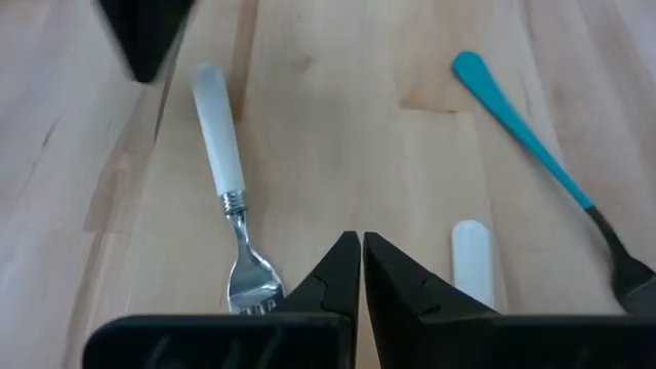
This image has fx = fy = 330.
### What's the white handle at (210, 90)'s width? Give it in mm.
15 millimetres.

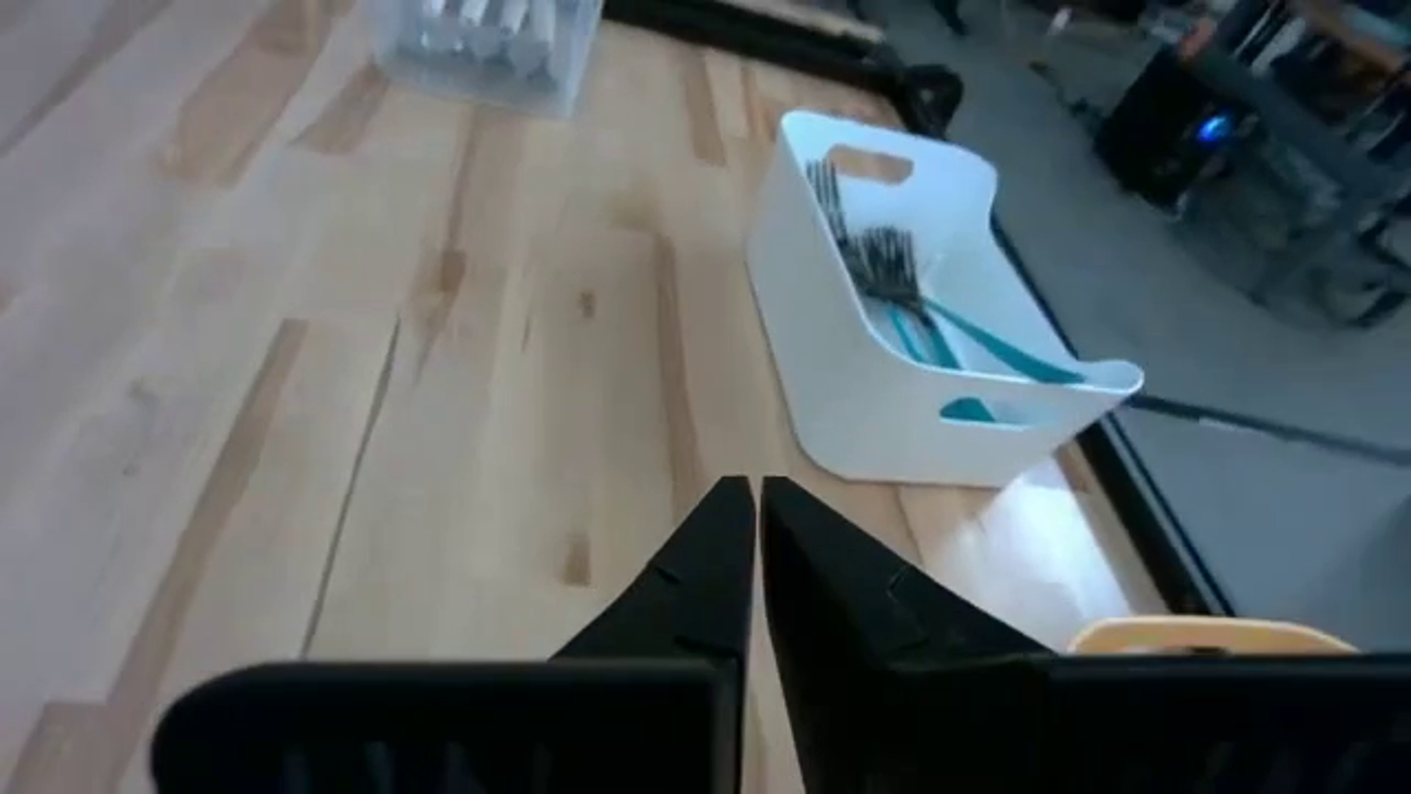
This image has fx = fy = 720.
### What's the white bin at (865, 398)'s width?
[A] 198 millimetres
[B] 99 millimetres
A

